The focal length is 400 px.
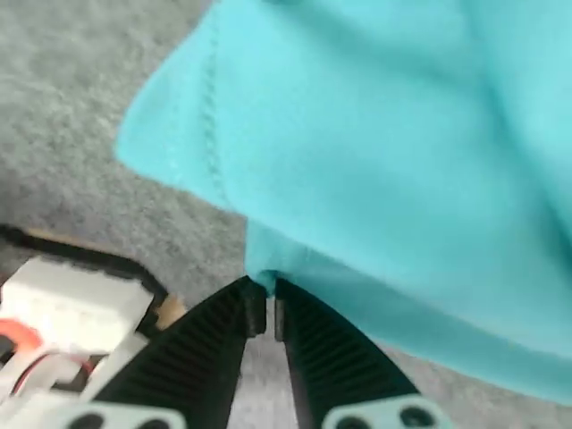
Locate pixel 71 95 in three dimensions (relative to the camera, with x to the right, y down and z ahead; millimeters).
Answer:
(-54, -30, 105)

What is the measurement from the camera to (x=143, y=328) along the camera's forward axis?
0.550 ft

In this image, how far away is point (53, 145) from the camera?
4.67 inches

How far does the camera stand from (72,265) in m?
0.159

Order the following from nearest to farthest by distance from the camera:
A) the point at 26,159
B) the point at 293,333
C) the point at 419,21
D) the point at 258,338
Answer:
the point at 419,21 < the point at 293,333 < the point at 26,159 < the point at 258,338

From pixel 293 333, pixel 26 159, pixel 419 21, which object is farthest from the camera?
pixel 26 159

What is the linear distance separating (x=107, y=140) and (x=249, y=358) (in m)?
0.104

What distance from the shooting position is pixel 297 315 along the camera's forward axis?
10.7cm

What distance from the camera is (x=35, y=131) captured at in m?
0.117

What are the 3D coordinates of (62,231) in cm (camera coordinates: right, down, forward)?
(-7.8, 0.7, 14.5)

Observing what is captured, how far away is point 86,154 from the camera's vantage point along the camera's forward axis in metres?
0.117

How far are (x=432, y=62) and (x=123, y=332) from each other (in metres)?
0.140

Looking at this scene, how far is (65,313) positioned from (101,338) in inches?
0.66

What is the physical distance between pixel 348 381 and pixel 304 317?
2.5cm

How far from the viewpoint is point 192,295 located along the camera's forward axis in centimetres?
14.9

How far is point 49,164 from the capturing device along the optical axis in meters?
0.124

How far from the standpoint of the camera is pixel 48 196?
0.442ft

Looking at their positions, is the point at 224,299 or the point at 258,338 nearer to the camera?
the point at 224,299

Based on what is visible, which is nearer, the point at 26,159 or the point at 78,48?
the point at 78,48

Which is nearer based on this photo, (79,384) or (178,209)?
(178,209)

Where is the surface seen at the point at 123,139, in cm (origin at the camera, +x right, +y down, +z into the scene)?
(-4.3, -1.9, 11.0)

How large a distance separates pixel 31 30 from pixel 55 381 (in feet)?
0.447

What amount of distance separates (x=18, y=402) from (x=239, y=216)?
126 millimetres
